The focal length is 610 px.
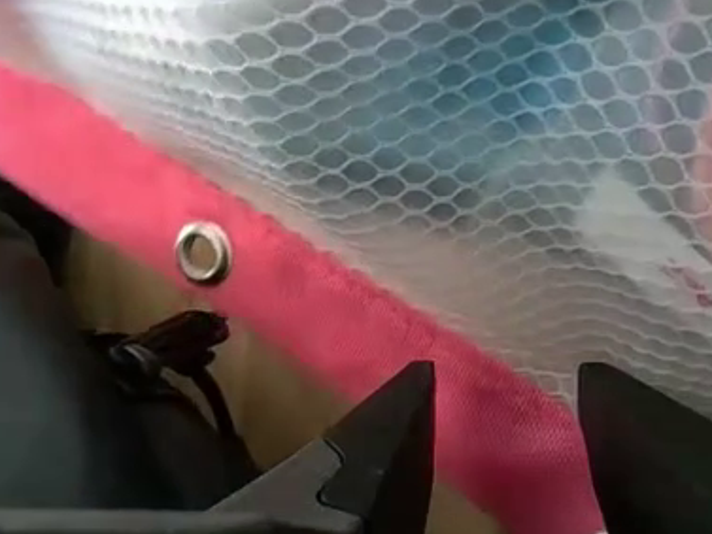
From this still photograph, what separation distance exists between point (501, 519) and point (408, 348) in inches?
1.49

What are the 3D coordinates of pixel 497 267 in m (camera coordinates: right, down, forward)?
(0.028, 0.000, 0.117)

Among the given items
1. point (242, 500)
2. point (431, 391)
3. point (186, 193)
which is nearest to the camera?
point (242, 500)

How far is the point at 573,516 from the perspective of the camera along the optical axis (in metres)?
0.105

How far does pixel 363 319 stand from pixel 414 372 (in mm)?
32

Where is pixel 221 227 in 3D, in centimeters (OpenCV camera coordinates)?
(-2.9, -0.9, 14.2)

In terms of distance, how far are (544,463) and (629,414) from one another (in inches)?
1.36

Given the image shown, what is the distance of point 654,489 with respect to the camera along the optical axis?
7.2 cm

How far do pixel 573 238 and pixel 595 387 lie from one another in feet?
0.094

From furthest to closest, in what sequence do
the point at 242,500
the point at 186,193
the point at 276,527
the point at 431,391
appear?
the point at 186,193 → the point at 431,391 → the point at 242,500 → the point at 276,527

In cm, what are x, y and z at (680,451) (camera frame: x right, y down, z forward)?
(3.9, 2.2, 6.7)

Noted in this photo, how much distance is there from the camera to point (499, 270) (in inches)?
4.59

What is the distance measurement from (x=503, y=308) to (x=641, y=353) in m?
0.028

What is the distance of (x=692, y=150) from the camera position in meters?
0.094

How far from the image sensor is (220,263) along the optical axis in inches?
5.60

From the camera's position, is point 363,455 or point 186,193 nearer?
point 363,455

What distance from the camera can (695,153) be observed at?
0.308 ft

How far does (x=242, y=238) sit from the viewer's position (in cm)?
14.0

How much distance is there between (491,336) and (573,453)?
0.092 feet

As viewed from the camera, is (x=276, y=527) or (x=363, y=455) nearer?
(x=276, y=527)

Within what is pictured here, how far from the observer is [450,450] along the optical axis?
0.118 meters

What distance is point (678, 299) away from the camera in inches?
3.86

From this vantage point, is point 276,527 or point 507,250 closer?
point 276,527
